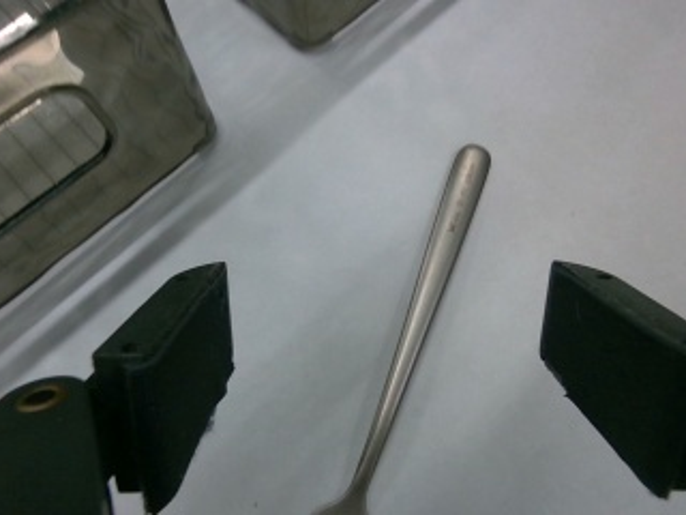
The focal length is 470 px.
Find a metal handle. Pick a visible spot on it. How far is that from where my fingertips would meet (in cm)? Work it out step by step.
Where the fingertips would meet: pixel (391, 288), depth ~ 11.4 cm
Metal handle: pixel (472, 159), depth ~ 17.5 cm
Ahead = object depth - fingertip depth = 17.5 - 11.4 = 6.1 cm
Right of the fingertips ~ 3.6 cm
Down from the fingertips ~ -4.4 cm
Total distance = sqrt(ahead**2 + right**2 + down**2) = sqrt(6.1**2 + 3.6**2 + (-4.4)**2) = 8.3 cm
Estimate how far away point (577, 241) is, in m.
0.168
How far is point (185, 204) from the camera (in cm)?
17.2
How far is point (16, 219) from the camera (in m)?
0.134
